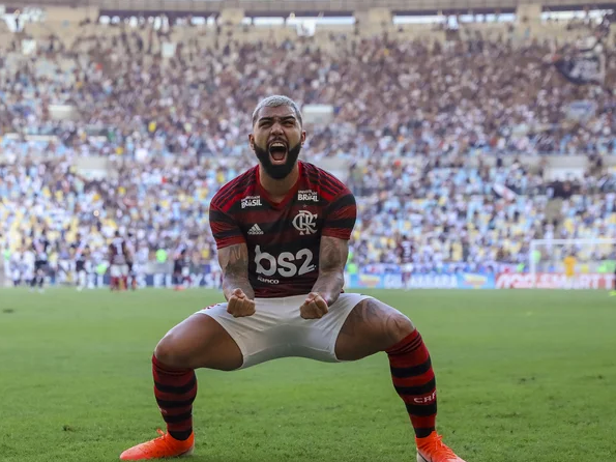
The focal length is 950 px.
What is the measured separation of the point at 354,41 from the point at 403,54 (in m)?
3.29

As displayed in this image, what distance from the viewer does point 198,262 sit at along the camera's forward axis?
42.2 m

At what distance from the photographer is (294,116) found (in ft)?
18.4

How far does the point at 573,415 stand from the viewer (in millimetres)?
7430

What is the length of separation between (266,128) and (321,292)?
3.30ft

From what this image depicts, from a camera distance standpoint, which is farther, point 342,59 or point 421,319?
point 342,59

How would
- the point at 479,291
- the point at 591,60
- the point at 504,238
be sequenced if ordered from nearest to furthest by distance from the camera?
the point at 479,291 → the point at 504,238 → the point at 591,60

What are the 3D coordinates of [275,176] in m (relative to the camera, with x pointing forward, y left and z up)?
(5.66, 0.19, 0.32)

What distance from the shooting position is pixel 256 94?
5194 cm

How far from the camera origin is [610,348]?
520 inches

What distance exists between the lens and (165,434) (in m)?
5.93

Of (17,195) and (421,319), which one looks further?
(17,195)

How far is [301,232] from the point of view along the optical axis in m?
5.74

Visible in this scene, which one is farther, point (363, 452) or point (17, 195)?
point (17, 195)

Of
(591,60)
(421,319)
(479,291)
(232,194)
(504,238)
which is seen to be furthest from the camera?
(591,60)

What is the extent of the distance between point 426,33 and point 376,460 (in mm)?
52636

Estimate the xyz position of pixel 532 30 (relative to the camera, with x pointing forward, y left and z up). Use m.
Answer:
(55.87, -13.14, 11.72)

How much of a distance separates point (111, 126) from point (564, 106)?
23413 mm

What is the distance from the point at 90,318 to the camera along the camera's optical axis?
64.8 ft

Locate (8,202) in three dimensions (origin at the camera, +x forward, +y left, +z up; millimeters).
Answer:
(43056, 13627, 1296)

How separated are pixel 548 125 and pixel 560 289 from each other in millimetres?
14341

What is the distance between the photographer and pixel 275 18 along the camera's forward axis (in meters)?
60.0

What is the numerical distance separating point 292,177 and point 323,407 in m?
2.93
